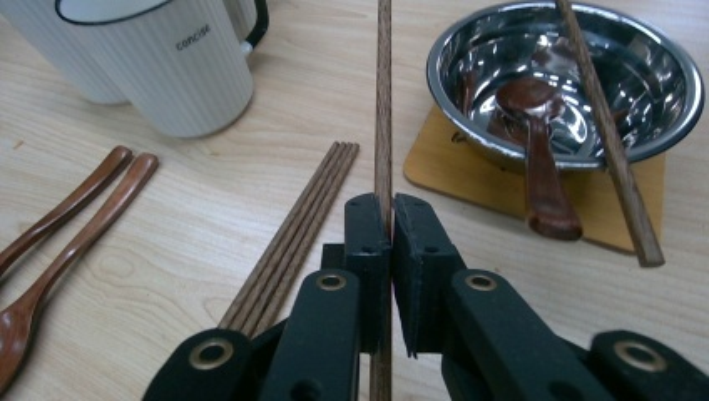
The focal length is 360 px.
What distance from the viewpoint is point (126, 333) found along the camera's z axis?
0.641 feet

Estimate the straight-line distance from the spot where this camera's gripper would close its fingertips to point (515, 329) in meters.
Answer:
0.06

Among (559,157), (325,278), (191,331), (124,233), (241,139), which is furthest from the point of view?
(241,139)

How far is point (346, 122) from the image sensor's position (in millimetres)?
261

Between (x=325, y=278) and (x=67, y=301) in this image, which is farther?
(x=67, y=301)

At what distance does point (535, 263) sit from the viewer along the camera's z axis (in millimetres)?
191

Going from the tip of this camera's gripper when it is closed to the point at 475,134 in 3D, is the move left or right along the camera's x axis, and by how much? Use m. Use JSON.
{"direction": "right", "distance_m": 0.051}

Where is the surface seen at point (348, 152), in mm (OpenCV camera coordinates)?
(-3, -32, 242)

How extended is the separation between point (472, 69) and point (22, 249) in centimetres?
30.7

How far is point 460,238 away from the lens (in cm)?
20.3

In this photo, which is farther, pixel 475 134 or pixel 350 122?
pixel 350 122

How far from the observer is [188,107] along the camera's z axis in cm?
24.1

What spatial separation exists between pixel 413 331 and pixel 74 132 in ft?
1.08

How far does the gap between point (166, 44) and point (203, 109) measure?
4.9 centimetres

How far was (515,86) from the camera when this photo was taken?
0.24 metres

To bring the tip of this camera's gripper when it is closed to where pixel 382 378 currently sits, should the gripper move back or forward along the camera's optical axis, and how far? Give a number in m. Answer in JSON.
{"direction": "back", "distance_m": 0.032}

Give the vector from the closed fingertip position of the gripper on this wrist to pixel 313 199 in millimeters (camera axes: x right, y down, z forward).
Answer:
(-33, -7, 112)

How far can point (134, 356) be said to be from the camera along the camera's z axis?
7.40 inches

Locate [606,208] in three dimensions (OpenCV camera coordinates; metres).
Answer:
(0.140, 0.004, 0.199)

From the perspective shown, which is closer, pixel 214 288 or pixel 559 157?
pixel 559 157

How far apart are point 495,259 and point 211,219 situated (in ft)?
0.56

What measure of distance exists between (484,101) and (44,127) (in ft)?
1.14

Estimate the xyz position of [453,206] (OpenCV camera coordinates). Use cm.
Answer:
(5.9, 0.4, 21.5)

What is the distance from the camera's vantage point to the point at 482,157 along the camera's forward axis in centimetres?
22.6

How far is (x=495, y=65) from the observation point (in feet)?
0.80

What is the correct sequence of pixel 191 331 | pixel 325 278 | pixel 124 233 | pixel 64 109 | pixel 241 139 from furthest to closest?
pixel 64 109 > pixel 241 139 > pixel 124 233 > pixel 191 331 > pixel 325 278

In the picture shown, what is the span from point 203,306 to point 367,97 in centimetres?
18.0
